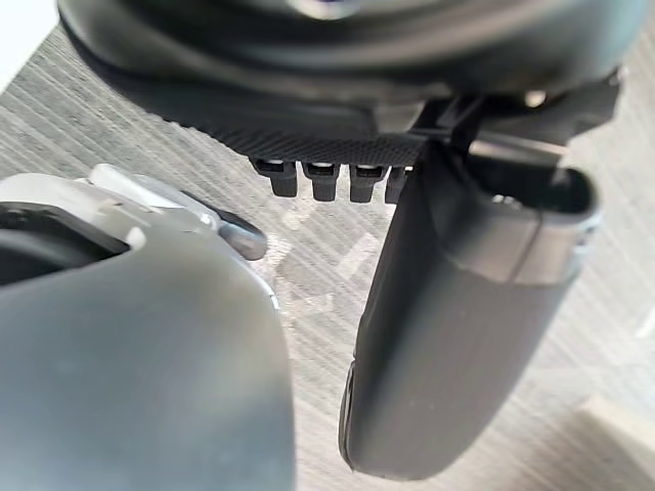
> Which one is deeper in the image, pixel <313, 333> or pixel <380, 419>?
pixel <313, 333>
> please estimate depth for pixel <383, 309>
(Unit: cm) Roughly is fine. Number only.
7
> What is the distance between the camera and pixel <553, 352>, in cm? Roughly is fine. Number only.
85
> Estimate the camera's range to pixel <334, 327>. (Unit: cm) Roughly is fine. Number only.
66
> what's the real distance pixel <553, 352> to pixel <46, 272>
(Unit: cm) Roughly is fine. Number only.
105
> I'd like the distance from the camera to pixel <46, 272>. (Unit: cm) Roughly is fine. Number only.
15
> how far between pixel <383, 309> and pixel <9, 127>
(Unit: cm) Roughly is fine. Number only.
70
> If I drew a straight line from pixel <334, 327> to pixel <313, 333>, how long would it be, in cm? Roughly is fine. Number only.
5
